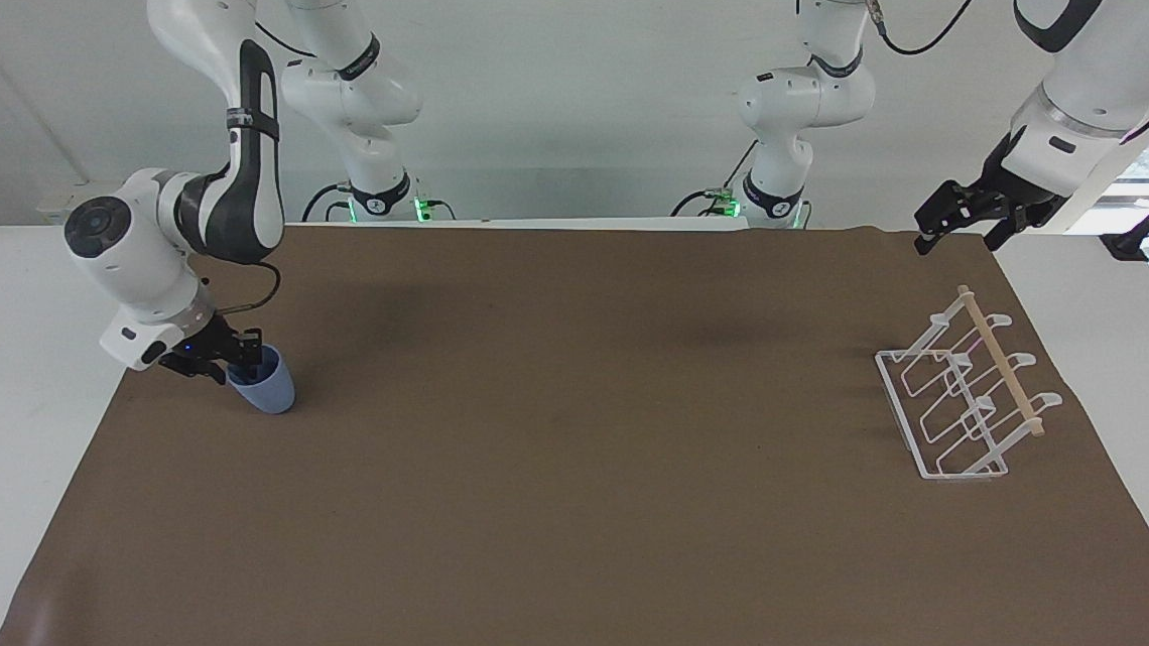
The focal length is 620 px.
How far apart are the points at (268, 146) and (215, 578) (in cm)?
57.5
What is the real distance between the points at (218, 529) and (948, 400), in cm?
114.8
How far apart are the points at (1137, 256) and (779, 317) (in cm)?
78.2
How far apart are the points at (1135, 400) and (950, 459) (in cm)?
38.2
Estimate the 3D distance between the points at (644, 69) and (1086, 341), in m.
1.15
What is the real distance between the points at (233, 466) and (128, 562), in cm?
17.4
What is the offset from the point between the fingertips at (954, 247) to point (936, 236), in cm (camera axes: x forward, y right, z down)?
-4.6, -4.9, -0.5
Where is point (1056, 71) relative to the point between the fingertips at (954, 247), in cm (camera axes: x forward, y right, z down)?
-19.3, -2.8, -12.8
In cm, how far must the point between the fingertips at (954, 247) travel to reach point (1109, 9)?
29.3
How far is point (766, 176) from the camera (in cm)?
126.2
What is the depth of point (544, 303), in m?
1.13
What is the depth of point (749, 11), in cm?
151.7
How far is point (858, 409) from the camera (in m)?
1.01
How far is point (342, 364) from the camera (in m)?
1.05
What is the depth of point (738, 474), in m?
0.94
